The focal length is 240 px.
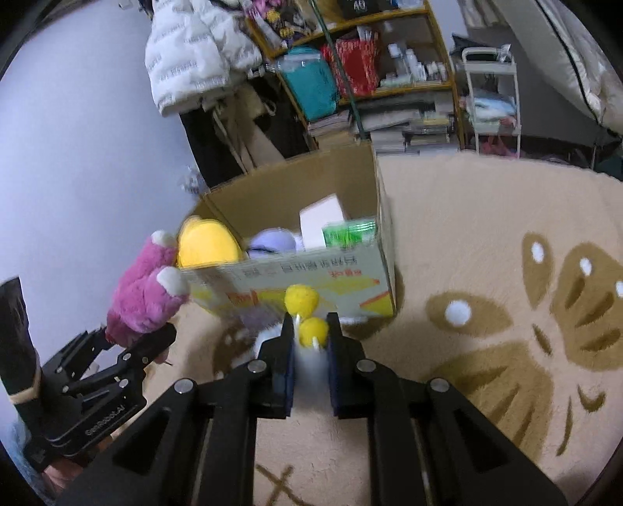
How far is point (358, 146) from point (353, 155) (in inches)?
0.51

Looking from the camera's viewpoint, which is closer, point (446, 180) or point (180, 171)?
point (446, 180)

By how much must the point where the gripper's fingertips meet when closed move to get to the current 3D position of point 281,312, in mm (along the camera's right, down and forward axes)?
(-31, 19, 112)

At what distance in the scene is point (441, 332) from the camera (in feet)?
0.62

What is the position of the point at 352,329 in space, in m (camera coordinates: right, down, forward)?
(0.042, 0.071, 0.231)

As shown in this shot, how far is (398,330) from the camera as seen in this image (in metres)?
0.21

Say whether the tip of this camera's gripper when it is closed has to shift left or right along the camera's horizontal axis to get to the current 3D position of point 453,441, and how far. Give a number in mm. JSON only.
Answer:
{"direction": "right", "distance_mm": 36}

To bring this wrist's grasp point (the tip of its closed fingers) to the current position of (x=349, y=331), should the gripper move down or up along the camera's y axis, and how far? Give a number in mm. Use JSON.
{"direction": "down", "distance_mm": 37}

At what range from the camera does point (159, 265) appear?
14.1 centimetres

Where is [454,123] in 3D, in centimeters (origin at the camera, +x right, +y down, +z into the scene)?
(60.9, -57.1, 76.0)

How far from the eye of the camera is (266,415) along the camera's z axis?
63 millimetres

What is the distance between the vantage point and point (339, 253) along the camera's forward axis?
0.499 feet

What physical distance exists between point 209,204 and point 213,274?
16.5cm

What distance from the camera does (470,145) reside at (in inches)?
31.48

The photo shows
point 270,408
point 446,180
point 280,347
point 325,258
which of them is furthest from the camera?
point 446,180

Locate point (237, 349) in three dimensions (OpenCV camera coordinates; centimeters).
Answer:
(-9.0, 11.2, 27.1)

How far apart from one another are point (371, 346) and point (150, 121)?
1.35 metres

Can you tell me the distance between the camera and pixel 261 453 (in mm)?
177

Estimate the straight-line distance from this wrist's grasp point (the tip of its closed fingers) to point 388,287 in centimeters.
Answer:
7.9

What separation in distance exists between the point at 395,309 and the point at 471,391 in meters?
0.11

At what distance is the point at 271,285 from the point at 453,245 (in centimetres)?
20.3

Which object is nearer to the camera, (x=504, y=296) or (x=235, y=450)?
(x=235, y=450)

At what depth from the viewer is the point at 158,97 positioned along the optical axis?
558mm

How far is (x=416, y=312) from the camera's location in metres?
0.21

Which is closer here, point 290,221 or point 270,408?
point 270,408

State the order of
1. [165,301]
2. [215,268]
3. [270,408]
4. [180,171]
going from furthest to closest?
[180,171] → [215,268] → [165,301] → [270,408]

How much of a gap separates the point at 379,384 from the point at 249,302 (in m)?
0.20
